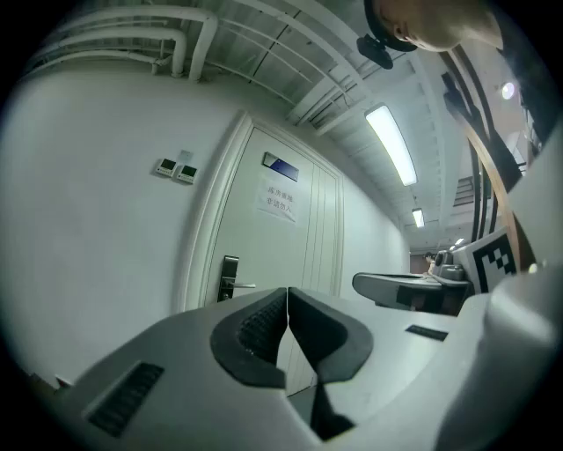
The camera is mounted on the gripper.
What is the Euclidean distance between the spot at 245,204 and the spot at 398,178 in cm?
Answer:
248.7cm.
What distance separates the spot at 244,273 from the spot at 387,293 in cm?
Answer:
63.5cm.
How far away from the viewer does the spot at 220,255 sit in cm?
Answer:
58.8cm.
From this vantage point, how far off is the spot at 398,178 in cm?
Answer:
175.0cm.
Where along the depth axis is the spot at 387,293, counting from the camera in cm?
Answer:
10.7cm.
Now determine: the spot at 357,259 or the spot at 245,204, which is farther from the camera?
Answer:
The spot at 357,259.
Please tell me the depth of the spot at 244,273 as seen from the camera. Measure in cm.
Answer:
63.5cm.
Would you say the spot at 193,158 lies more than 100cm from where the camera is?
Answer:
No.
